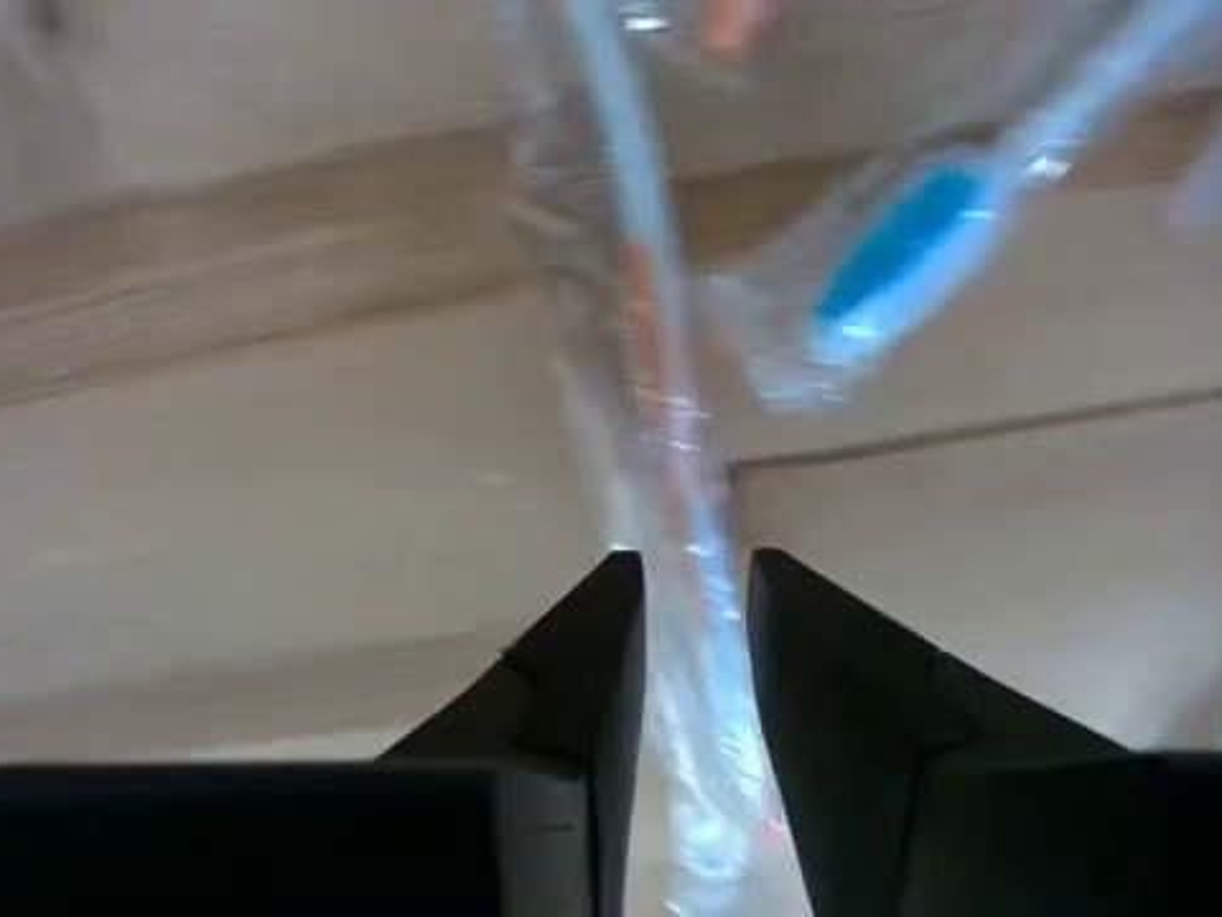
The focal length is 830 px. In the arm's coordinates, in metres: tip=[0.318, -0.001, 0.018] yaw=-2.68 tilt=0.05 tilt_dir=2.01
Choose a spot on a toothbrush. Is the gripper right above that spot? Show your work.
Toothbrush: pixel (653, 383)
Where the gripper would land: (701, 507)
Error right in the image ≈ -0.008 m
Error up in the image ≈ 0.020 m
Image right, in the arm's axes = (cos(yaw), sin(yaw)) = (cos(-2.68), sin(-2.68)) = (-0.895, -0.445)
Image up, in the arm's axes = (-sin(yaw), cos(yaw)) = (0.445, -0.895)
Move = error right × image right + error up × image up = -0.008 × (-0.895, -0.445) + 0.020 × (0.445, -0.895) = (0.016, -0.014) m
Target = tip + move = (0.318, -0.001) + (0.016, -0.014) = (0.334, -0.015) m
Length of the move = √(0.016² + (-0.014)²) = 0.021 m
Lined up (within 0.02 m)? 0.021 ≥ 0.02, so no
